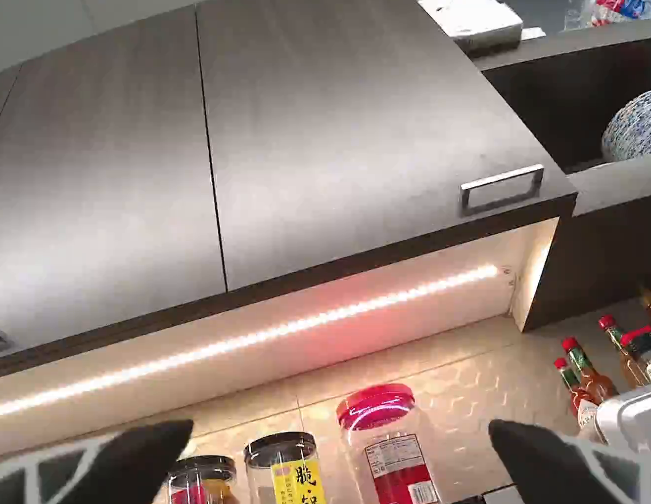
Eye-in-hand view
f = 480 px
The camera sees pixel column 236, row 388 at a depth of 82.0 cm.
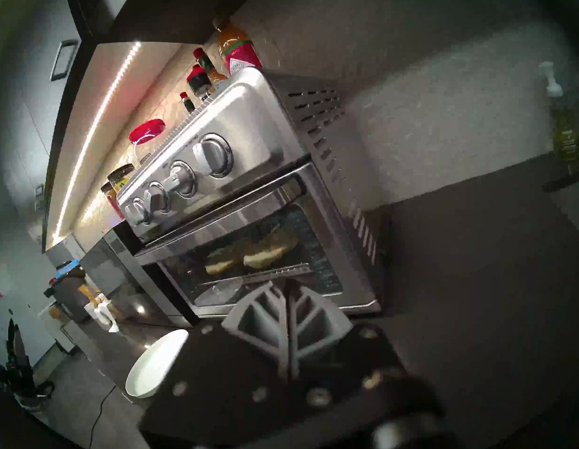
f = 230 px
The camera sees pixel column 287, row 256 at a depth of 33.3 cm.
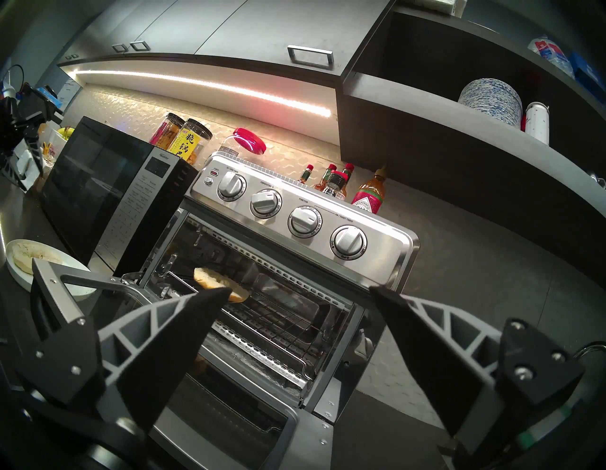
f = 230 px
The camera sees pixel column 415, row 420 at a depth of 52.7 cm.
